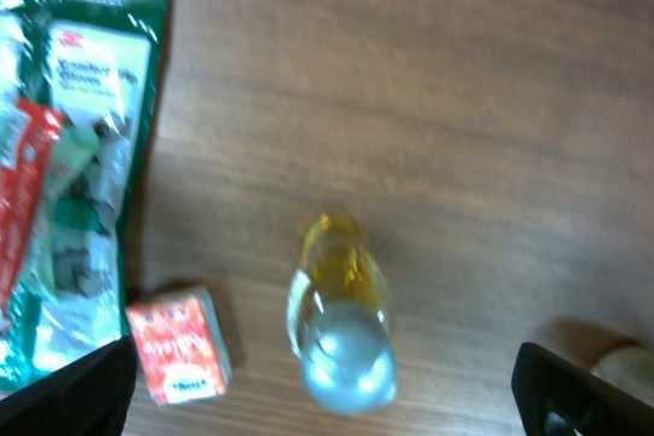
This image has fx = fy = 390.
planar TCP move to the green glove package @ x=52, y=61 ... 17.5 centimetres to the left, 5.9 centimetres up.
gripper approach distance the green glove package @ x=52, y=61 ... 19.5 centimetres.
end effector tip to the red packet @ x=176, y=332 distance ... 20.0 centimetres.
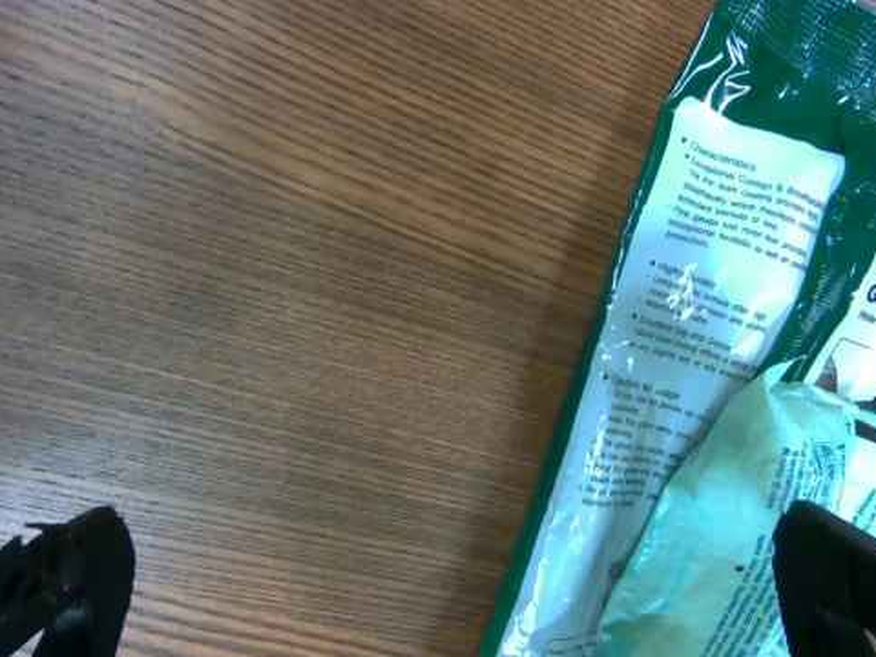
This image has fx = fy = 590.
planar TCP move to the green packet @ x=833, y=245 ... 10.5 centimetres to the right, 2.0 centimetres up.
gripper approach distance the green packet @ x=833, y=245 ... 9.0 centimetres.
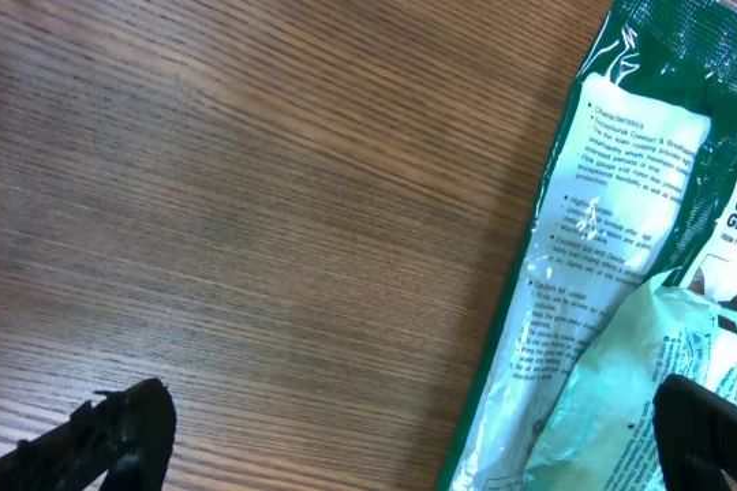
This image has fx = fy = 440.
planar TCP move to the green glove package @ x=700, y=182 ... 10.6 centimetres to the right, 2.1 centimetres up.
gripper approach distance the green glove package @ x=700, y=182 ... 9.0 centimetres.
